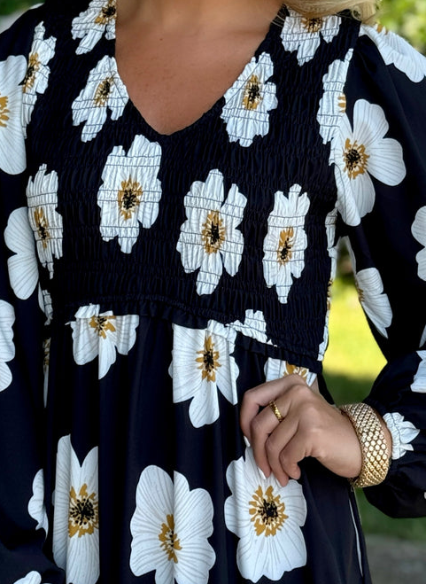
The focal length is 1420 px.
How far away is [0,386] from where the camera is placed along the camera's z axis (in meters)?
1.83

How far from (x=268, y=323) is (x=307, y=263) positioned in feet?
0.31

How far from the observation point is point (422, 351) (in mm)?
1773

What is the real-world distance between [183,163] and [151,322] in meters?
0.20

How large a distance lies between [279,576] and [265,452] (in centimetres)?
16

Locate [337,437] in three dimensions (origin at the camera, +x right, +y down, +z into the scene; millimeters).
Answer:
(152, 176, 1726)

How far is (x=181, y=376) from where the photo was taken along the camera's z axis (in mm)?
1731

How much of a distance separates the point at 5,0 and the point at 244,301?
322 cm

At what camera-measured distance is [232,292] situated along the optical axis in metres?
1.75

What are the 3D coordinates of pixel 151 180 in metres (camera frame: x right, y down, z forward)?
(-0.08, -0.14, 1.75)

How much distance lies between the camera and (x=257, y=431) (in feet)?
5.61

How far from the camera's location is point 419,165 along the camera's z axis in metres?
1.72

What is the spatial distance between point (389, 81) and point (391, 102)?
1.2 inches

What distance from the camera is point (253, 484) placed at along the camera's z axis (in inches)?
69.0

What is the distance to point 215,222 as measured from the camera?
1.74m

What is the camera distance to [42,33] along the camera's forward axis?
190 centimetres

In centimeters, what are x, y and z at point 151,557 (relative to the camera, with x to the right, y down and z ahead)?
(-8, 33, 176)

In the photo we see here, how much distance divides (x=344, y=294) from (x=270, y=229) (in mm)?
6619
